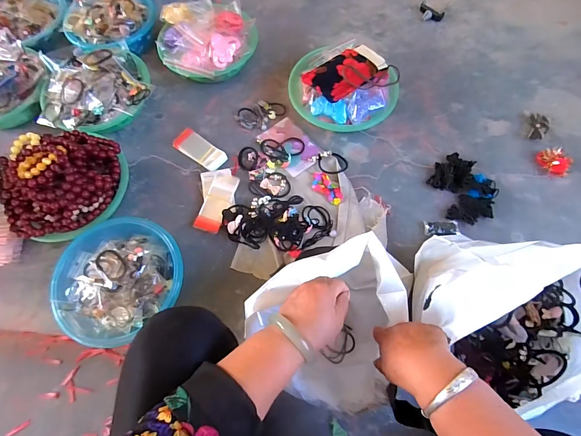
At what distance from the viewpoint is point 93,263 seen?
0.58m

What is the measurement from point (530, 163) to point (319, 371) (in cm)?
63.6

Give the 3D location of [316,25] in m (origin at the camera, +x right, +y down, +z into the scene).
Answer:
(0.070, -0.526, 0.889)

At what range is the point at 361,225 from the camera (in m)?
0.67

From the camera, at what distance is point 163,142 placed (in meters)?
0.76

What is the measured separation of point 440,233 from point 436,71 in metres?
0.46

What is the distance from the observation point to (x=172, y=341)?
0.39 m

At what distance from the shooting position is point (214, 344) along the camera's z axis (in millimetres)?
409

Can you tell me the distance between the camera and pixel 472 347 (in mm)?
484

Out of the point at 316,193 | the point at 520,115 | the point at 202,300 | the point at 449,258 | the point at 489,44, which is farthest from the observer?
the point at 489,44

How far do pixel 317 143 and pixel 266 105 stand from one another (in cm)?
15.8

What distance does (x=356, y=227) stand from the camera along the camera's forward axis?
2.200ft

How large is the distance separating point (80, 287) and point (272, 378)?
43.7 centimetres

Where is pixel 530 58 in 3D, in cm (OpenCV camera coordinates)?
(62.6, -41.4, 84.9)

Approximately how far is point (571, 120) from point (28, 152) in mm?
1162

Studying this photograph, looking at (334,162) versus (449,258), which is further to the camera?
(334,162)

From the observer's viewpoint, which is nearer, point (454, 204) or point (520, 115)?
point (454, 204)

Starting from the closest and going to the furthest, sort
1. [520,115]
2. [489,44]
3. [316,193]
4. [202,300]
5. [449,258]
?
[449,258] < [202,300] < [316,193] < [520,115] < [489,44]

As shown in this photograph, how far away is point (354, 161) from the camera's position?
0.73m

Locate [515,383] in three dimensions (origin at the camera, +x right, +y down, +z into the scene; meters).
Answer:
(0.349, 0.257, 0.505)

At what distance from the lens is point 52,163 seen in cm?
58.2

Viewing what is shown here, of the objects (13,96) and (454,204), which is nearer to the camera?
(454,204)

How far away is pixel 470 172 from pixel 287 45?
544 millimetres
